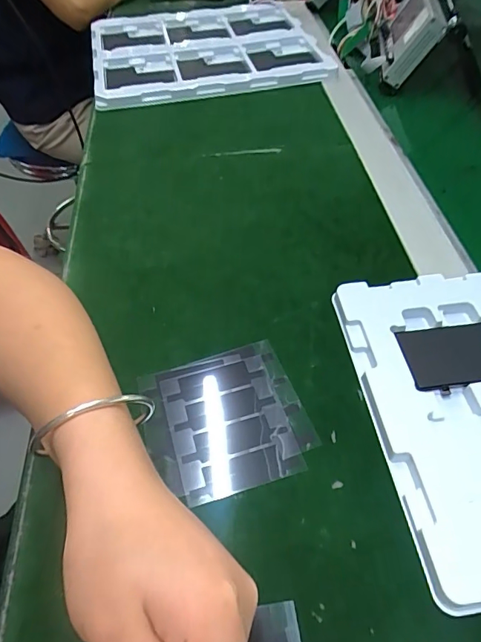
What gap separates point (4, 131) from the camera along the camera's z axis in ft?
3.59

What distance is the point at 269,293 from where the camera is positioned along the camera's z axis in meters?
0.37

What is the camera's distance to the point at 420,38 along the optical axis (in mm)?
527

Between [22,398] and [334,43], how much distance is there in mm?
743

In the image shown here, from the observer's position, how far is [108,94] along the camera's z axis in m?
0.61

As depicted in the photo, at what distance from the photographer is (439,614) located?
0.23 m

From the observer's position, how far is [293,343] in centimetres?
34.1

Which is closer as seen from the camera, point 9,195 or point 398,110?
point 398,110

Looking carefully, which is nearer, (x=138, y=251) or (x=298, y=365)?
(x=298, y=365)

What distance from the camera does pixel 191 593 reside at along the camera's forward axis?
0.16m

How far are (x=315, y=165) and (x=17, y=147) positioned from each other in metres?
0.92

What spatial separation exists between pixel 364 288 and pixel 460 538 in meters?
0.18

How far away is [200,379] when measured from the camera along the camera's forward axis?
32.1cm

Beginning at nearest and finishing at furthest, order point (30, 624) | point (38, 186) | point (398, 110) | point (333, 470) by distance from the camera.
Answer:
1. point (30, 624)
2. point (333, 470)
3. point (398, 110)
4. point (38, 186)

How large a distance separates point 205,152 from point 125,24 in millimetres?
416

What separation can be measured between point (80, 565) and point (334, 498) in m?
0.15

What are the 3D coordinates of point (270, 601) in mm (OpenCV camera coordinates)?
(16, 146, 236)

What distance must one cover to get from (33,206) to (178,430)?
1.11m

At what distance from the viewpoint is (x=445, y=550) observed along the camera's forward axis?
0.24 m

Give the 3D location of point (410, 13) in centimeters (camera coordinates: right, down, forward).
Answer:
(21.5, -38.7, 57.3)

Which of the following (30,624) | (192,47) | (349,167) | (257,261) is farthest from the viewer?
(192,47)

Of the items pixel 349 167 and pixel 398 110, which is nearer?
pixel 349 167

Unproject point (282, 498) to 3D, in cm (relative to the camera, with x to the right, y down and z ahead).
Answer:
(2.5, 10.4, 26.7)
